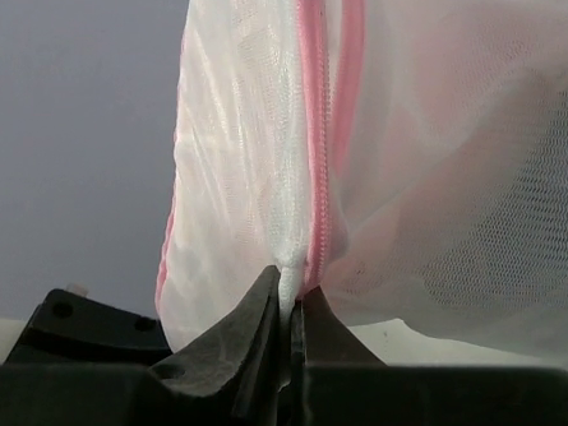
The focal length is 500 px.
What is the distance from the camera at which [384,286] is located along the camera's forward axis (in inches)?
6.34

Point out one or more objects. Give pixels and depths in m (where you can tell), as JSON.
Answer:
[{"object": "zipper", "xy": [318, 103], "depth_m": 0.112}, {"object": "bra", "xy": [503, 142]}]

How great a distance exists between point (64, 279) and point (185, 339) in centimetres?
61.1

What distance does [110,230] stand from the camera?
0.73 metres

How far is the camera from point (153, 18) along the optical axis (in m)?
0.67

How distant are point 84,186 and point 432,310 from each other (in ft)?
2.07

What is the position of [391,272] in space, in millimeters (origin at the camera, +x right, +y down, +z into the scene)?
(35, 19, 160)

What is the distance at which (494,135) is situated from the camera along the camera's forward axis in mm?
153

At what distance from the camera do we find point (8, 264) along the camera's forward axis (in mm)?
699

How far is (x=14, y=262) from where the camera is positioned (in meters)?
0.70

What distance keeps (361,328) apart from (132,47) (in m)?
0.48

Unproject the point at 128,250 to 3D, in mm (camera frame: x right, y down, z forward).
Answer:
(-230, 56, 754)

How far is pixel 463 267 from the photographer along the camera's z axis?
0.16 meters

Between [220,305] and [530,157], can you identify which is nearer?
[530,157]

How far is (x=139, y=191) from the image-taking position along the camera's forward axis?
73.3 cm

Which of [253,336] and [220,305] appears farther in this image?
[220,305]

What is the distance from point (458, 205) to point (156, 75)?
0.61 meters

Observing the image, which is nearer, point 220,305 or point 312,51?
point 312,51
